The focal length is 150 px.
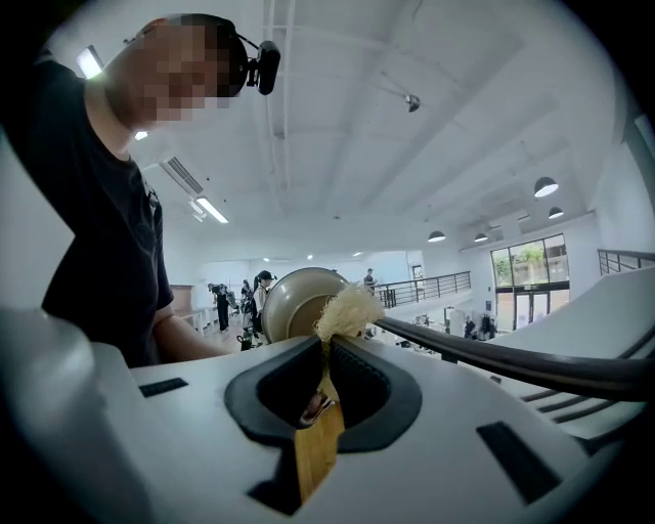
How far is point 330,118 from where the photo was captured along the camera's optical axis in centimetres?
188.6

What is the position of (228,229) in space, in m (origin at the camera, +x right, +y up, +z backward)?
(-3.052, 0.970, -4.364)

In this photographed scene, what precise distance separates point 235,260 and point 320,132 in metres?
4.230

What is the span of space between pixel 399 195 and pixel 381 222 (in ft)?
3.543

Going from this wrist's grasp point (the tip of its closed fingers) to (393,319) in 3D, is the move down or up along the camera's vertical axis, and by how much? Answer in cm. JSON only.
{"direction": "down", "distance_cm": 31.6}

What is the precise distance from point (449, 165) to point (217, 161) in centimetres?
510.3

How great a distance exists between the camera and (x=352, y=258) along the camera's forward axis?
17.189 ft

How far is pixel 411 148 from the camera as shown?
2538mm

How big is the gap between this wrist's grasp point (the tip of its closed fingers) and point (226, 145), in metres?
3.135

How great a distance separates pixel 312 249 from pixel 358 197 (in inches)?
84.03

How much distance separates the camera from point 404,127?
6.659 feet

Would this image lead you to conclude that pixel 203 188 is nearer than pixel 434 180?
Yes

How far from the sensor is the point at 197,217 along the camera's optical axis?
266.7 centimetres

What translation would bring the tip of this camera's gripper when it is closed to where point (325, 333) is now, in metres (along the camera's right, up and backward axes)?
(0.008, -0.001, -0.001)

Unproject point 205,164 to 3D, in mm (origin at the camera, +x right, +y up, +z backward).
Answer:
(-2225, 1785, -2142)

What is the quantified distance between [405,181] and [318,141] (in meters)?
2.624

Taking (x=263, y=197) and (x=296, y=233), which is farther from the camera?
(x=296, y=233)

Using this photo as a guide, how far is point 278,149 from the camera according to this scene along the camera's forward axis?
218.6cm

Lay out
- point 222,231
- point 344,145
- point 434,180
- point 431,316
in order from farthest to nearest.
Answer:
1. point 431,316
2. point 222,231
3. point 434,180
4. point 344,145

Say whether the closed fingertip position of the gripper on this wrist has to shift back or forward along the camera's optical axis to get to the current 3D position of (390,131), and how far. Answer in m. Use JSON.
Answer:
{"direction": "forward", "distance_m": 2.053}

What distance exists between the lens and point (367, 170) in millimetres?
3258

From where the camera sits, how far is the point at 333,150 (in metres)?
2.607

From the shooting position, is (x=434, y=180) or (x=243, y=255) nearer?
(x=434, y=180)

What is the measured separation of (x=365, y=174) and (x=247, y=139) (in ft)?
8.778

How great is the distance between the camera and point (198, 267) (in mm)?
4186

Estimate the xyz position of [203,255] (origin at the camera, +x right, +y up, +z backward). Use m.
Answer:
(-3.969, 0.164, -4.242)

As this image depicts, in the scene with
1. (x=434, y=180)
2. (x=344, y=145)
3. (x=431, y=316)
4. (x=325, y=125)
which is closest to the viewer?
(x=325, y=125)
